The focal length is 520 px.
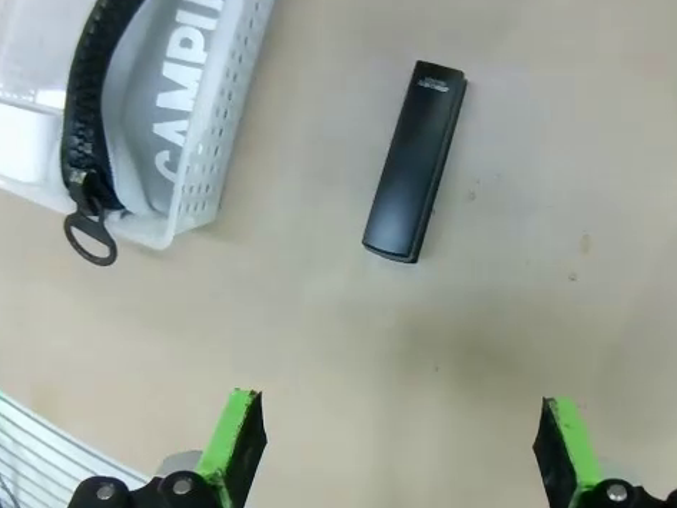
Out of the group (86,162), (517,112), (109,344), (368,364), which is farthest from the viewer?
(109,344)

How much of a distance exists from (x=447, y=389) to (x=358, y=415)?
0.207 ft

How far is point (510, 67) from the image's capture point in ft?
0.960

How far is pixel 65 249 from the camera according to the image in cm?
38.2

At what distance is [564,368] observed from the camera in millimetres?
305

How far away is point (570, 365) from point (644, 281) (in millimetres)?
73

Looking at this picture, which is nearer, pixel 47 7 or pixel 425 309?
pixel 425 309

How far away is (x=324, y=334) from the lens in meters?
0.339

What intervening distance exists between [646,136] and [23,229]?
482 mm

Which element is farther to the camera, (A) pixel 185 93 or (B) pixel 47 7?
(B) pixel 47 7

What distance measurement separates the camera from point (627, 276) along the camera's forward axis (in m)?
0.290

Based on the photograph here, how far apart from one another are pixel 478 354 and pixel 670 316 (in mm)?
131

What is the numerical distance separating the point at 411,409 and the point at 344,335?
6.7 cm

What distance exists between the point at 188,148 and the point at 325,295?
0.131 meters

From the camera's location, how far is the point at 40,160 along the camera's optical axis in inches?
11.83

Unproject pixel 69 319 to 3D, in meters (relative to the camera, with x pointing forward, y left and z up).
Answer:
(0.390, 0.225, -0.055)

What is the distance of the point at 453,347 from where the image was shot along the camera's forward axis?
1.051 feet

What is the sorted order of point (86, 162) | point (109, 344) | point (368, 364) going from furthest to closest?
1. point (109, 344)
2. point (368, 364)
3. point (86, 162)

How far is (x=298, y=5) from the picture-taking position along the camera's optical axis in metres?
0.318

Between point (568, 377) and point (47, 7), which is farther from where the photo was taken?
point (47, 7)

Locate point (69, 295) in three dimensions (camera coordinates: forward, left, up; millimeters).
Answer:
(386, 222, -34)

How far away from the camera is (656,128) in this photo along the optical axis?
0.275m

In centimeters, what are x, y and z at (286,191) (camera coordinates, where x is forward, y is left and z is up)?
(33.3, 3.4, 4.1)
